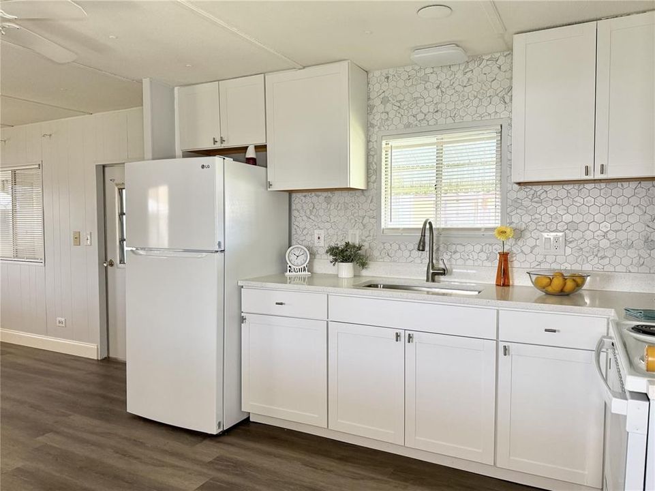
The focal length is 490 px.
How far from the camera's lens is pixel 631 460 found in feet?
4.26

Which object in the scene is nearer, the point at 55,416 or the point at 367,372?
the point at 367,372

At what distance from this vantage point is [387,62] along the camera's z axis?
3102mm

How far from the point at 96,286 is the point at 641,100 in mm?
4506

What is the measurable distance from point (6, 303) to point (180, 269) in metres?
3.60

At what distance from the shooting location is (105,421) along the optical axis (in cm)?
322

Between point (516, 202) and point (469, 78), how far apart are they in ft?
2.68

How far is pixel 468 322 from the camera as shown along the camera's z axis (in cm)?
246

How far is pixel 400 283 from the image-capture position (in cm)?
306

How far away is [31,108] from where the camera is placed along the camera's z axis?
14.4 feet

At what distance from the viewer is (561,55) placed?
2521 millimetres

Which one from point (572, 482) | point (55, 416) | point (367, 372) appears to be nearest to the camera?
point (572, 482)

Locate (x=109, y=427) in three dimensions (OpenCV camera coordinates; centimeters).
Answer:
(-140, 117, 314)

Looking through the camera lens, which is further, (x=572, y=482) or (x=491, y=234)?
(x=491, y=234)

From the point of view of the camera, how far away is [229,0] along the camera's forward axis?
2258mm

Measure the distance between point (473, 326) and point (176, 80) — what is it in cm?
263

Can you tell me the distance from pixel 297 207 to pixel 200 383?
4.64ft

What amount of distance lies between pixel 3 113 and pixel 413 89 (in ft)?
12.8

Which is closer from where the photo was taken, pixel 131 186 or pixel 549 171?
pixel 549 171

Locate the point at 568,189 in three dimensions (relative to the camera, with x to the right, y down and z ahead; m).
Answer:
(1.37, -0.32, 2.78)

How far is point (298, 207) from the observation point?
143 inches

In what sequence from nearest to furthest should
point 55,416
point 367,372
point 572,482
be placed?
1. point 572,482
2. point 367,372
3. point 55,416

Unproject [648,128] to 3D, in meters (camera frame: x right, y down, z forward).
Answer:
(1.55, -0.56, 2.35)
